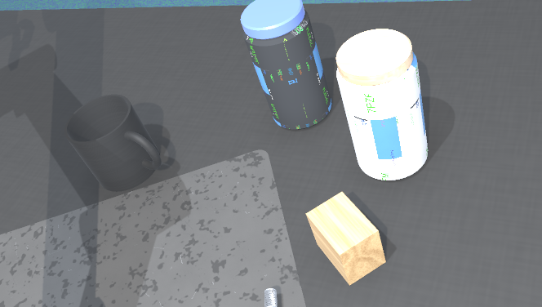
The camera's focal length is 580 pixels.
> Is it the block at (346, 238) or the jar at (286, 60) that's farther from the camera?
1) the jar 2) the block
1) the jar
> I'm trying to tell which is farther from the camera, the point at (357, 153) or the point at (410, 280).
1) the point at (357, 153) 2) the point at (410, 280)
1) the point at (357, 153)
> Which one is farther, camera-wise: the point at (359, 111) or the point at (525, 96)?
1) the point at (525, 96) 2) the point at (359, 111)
1) the point at (525, 96)
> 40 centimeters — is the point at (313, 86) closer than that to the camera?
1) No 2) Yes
1) No
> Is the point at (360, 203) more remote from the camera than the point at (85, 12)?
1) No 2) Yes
1) No
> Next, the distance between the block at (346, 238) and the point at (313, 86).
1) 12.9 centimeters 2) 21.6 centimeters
2) 21.6 centimeters
